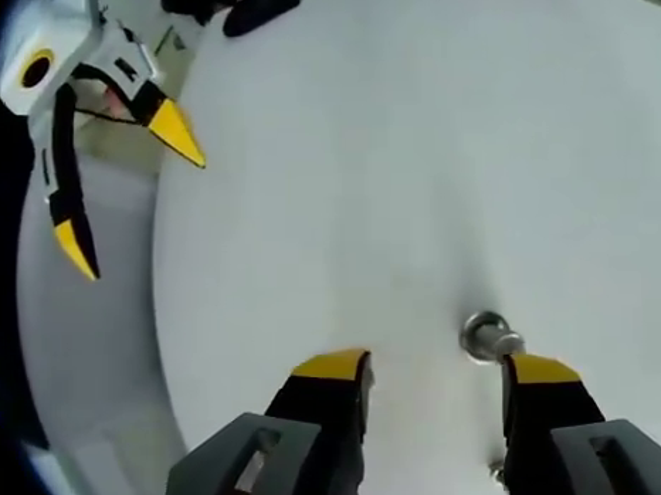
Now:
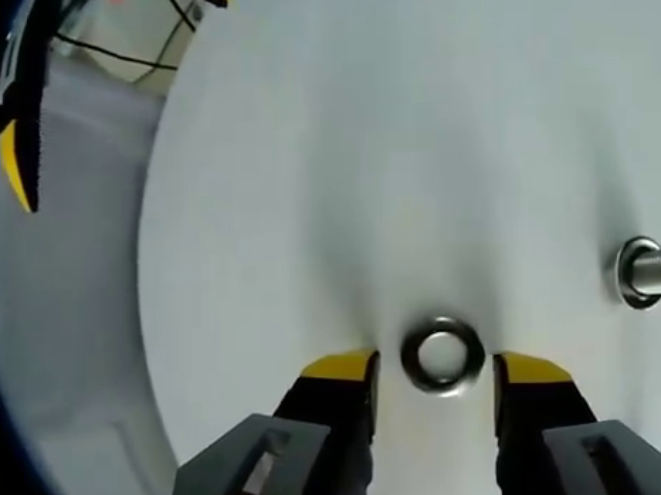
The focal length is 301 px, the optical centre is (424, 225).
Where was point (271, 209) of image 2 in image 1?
[236, 281]
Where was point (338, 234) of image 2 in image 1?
[277, 301]
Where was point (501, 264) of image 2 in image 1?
[374, 325]
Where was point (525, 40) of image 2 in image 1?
[416, 140]
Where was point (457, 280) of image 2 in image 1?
[346, 333]
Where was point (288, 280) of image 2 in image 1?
[249, 327]
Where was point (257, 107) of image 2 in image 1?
[222, 202]
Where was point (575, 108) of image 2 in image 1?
[445, 203]
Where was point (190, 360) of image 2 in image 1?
[190, 376]
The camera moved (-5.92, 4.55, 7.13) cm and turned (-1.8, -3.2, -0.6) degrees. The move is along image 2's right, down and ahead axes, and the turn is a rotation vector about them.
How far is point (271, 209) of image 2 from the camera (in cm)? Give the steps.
In image 1: (236, 281)
Lens distortion: too large to triangulate
Depth by eye ≈ 14.2 cm
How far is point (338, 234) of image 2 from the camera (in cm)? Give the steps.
In image 1: (277, 301)
Lens distortion: too large to triangulate
Depth by eye ≈ 13.8 cm
